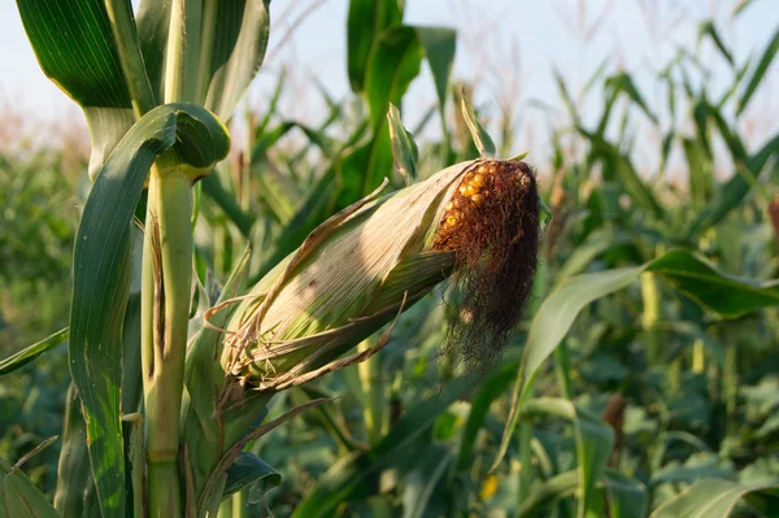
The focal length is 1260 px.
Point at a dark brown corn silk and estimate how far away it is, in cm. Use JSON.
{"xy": [488, 259], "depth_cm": 70.7}
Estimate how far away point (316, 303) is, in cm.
70.7
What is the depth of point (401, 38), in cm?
102.9
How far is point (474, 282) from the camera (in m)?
0.719
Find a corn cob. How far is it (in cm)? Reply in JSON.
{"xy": [395, 274], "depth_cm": 70.1}
